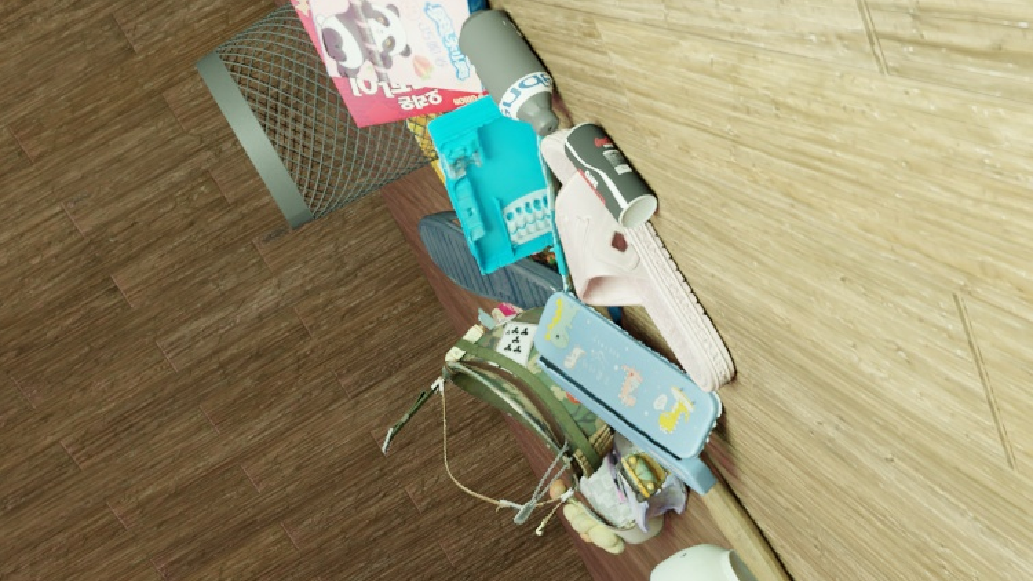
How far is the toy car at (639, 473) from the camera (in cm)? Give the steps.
Opposite edges: (622, 456), (659, 493)
Physical size ≈ 5.1 cm
Size in pixels = √((659 − 622)² + (493 − 456)²) = 52 px
Focal length ≈ 1260 px
Depth = focal length × physical size / size in pixels = 1260 × 5.1 / 52 = 123.6 cm
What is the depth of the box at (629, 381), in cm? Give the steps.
Opposite edges: (534, 341), (714, 479)
Physical size ≈ 19.9 cm
Size in pixels = √((714 − 534)² + (479 − 341)²) = 227 px
Depth = focal length × physical size / size in pixels = 1260 × 19.9 / 227 = 110.5 cm
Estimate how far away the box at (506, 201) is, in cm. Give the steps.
Opposite edges: (433, 119), (564, 282)
Physical size ≈ 18.4 cm
Size in pixels = √((564 − 433)² + (282 − 119)²) = 209 px
Depth = focal length × physical size / size in pixels = 1260 × 18.4 / 209 = 110.9 cm
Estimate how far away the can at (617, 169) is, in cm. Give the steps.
Opposite edges: (573, 127), (647, 220)
Physical size ≈ 8.4 cm
Size in pixels = √((647 − 573)² + (220 − 127)²) = 119 px
Depth = focal length × physical size / size in pixels = 1260 × 8.4 / 119 = 88.9 cm
